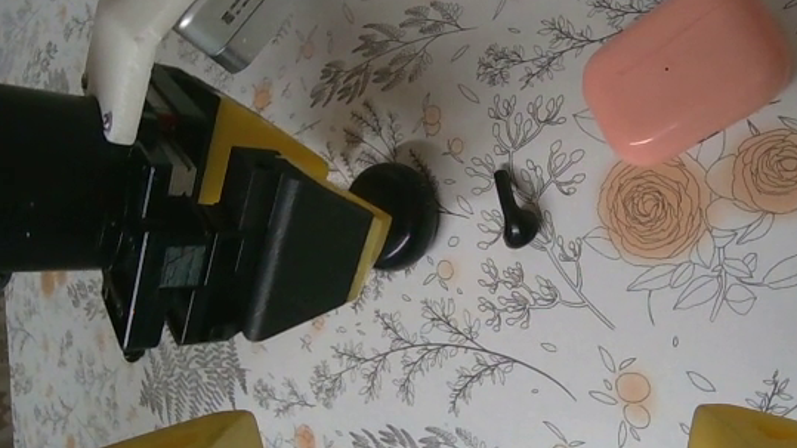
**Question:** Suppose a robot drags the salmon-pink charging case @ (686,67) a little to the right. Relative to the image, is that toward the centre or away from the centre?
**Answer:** away from the centre

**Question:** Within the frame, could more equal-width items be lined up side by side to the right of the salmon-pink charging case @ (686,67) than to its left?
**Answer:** no

